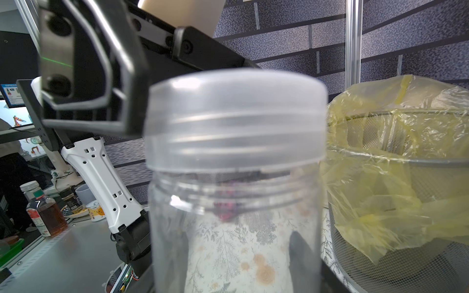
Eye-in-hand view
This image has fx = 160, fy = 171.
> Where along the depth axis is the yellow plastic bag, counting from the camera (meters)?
The yellow plastic bag is at a depth of 0.185 m.
